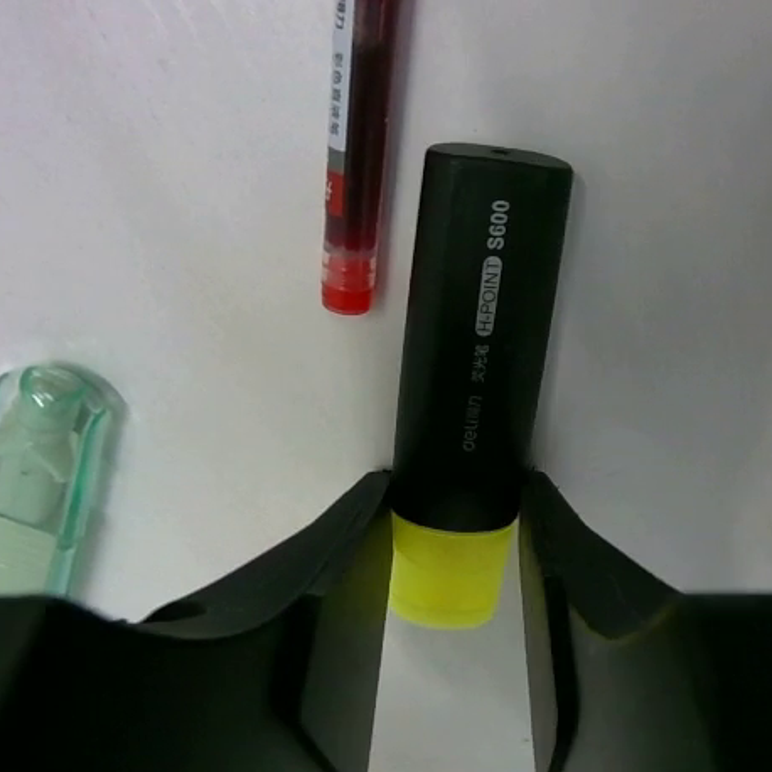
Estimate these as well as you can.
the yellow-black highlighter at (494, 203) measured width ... 2.6cm
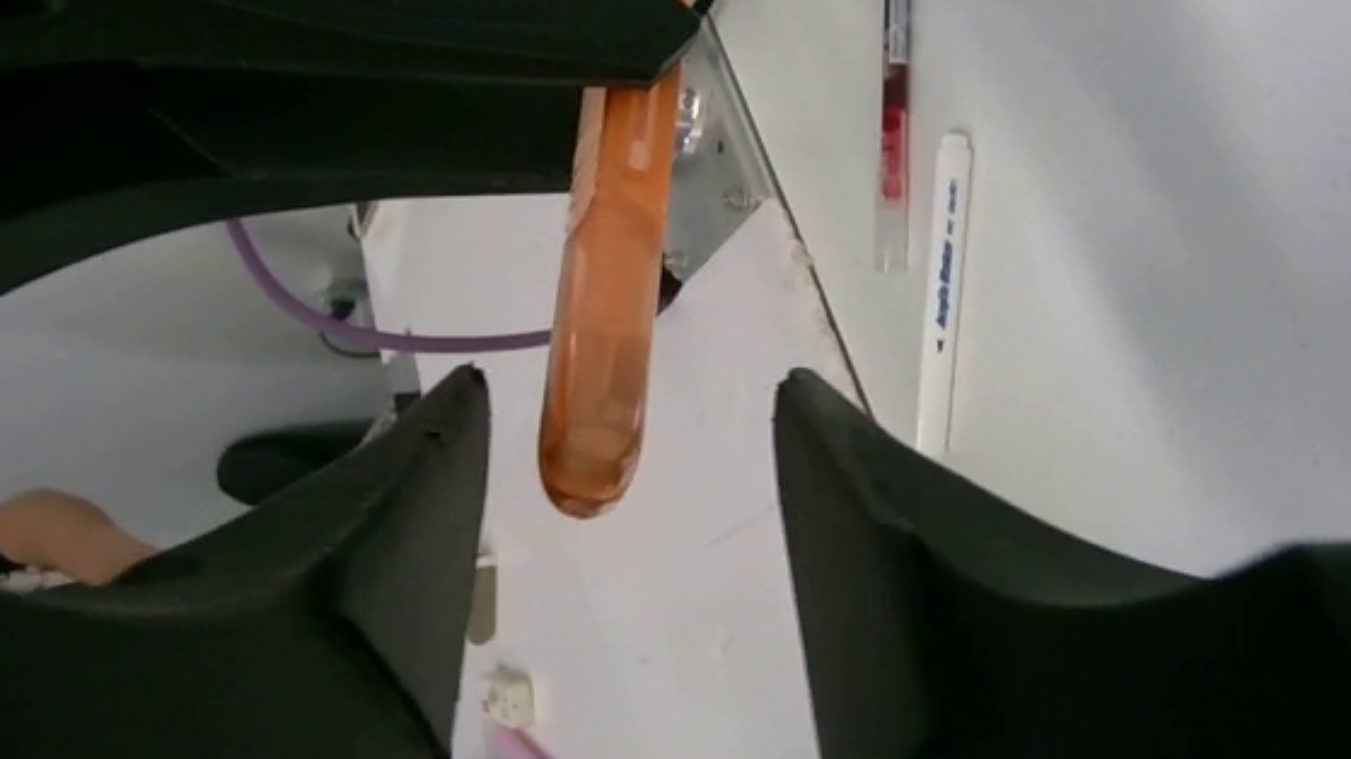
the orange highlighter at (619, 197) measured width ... 1.2cm
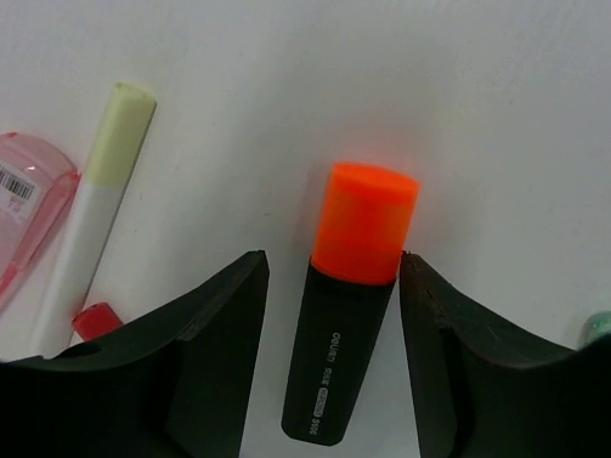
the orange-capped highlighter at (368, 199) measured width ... 2.6cm
